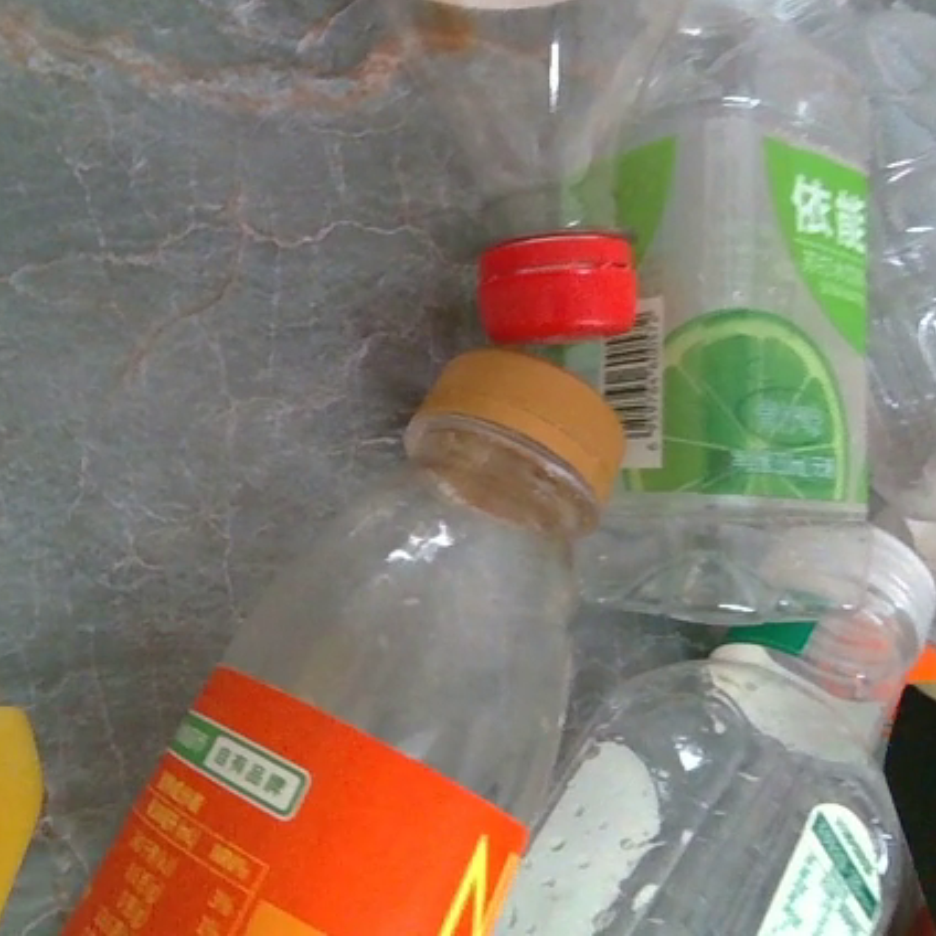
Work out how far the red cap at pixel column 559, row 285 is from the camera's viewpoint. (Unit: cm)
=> Approximately 15.6 centimeters.
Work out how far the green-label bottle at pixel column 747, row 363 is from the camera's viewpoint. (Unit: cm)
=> Approximately 16.4 centimeters.
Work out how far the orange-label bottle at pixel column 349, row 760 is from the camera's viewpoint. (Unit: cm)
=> Approximately 11.6 centimeters.
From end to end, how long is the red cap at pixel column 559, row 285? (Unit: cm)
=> About 3.0 centimeters, I think.
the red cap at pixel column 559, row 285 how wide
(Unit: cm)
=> 1.9 centimeters wide.
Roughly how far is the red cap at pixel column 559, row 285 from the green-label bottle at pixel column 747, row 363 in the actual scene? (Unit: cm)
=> ~4.0 centimeters
